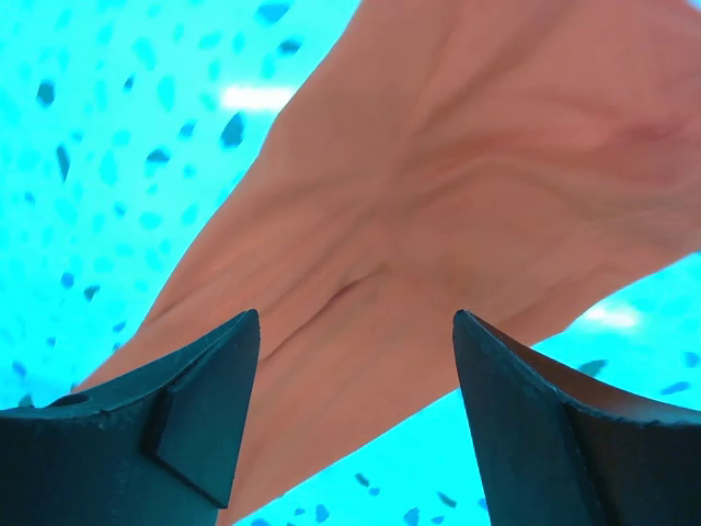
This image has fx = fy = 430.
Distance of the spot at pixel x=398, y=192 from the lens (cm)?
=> 25 centimeters
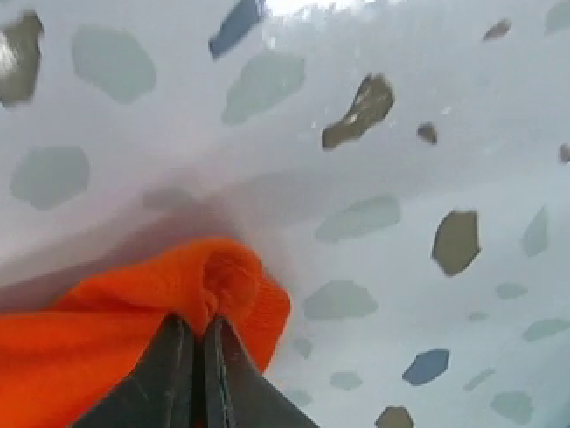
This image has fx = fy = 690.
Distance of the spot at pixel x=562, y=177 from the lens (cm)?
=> 17 centimeters
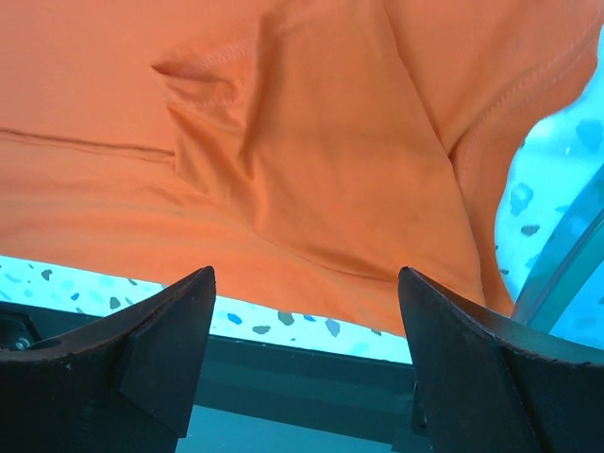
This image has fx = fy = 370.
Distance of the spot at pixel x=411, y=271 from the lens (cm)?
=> 14 centimeters
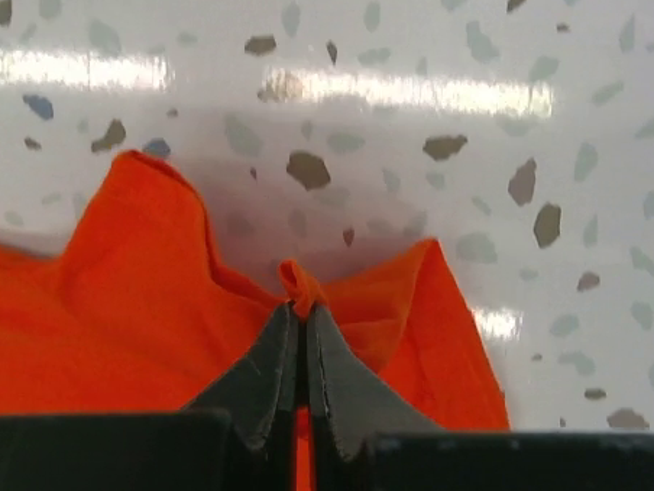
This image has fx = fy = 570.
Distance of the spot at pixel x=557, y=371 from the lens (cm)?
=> 28 centimeters
